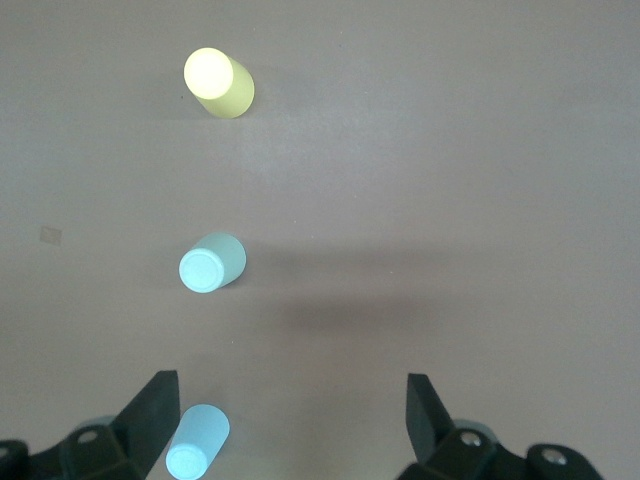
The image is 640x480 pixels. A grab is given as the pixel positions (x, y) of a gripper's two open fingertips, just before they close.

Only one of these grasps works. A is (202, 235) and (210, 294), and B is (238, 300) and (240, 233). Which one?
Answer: A

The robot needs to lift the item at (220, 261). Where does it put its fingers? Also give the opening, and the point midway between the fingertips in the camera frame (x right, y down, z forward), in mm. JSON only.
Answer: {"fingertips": [[194, 238], [232, 289]], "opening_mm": 82, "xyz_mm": [-141, 30, 501]}

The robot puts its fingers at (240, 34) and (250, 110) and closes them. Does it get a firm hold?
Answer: No

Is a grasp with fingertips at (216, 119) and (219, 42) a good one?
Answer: Yes

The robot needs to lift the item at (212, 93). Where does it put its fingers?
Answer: [[197, 109], [241, 56]]

